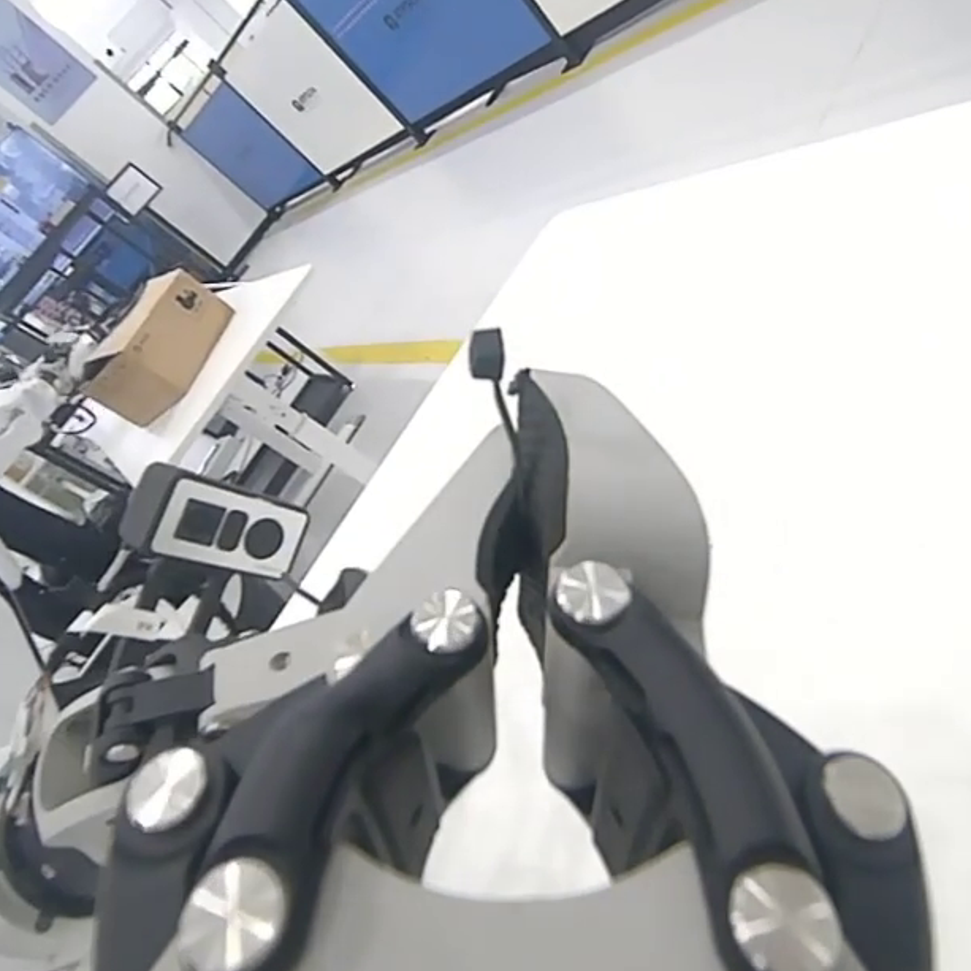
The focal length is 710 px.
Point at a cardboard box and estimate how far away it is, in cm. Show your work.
Position in the image: (160, 347)
Edges: (112, 410), (205, 286)
Apparent size = sqrt((205 - 112)^2 + (410 - 286)^2) = 155 px
Real size: about 36.7 cm
Depth = focal length * real size / apparent size = 710 * 36.7 / 155 = 168.1 cm
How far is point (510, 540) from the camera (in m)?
0.108
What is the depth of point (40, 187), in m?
3.768
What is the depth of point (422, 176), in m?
3.552
